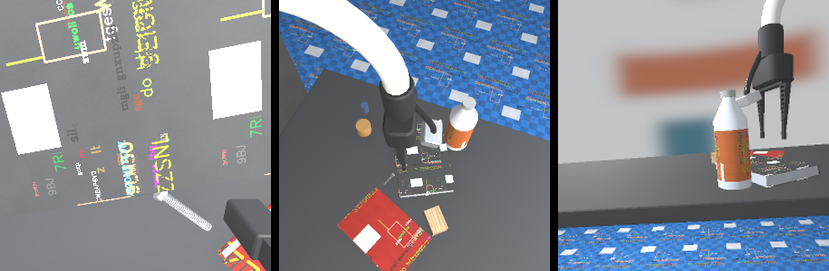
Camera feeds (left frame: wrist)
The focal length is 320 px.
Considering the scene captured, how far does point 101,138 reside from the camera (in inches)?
5.67

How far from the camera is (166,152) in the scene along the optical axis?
0.150m

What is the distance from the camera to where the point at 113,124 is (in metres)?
0.143

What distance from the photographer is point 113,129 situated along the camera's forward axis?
0.472ft

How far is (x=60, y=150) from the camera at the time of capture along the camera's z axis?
0.143 metres

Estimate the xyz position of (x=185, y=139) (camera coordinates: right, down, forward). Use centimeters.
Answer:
(2.2, 0.2, 15.0)

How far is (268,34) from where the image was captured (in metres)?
0.141

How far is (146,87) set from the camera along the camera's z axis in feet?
0.461

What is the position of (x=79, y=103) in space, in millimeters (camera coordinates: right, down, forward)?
(-25, -14, 138)

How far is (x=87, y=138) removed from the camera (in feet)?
0.470

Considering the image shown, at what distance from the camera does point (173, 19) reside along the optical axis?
135mm
